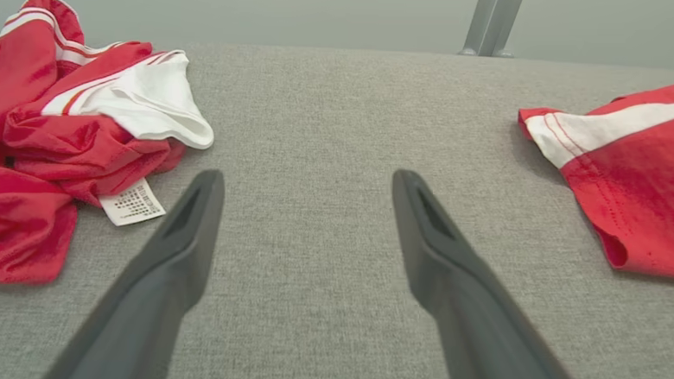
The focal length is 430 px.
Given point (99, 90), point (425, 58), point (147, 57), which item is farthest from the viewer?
point (425, 58)

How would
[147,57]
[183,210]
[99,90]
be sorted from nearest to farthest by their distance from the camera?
[183,210], [99,90], [147,57]

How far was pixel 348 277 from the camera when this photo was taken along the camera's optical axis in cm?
20.4

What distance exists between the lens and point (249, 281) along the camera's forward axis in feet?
0.641

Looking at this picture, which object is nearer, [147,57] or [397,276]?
[397,276]

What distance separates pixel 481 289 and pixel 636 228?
211 mm

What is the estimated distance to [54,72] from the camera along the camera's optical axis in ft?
0.872

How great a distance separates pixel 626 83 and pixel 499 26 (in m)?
0.366

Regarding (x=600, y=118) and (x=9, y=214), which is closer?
(x=9, y=214)

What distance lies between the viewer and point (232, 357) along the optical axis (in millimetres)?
172

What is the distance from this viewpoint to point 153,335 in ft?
0.221

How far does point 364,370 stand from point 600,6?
2.599 feet

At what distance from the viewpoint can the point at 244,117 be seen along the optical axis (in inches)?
11.33

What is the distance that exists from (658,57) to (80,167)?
95.6 cm

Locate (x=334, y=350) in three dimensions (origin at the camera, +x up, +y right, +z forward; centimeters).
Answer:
(-6.6, -0.1, 18.0)

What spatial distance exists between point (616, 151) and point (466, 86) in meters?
0.138

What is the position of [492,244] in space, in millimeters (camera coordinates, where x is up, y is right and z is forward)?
(-28, 80, 228)

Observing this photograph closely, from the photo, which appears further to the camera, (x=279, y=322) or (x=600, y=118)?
(x=600, y=118)

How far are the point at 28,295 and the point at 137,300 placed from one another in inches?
6.03

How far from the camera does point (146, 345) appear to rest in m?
0.066

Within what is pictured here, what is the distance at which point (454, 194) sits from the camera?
0.827 feet

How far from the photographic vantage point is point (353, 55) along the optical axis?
0.401 m

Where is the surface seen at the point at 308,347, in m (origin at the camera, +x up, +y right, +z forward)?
(-0.065, -0.012, 0.179)
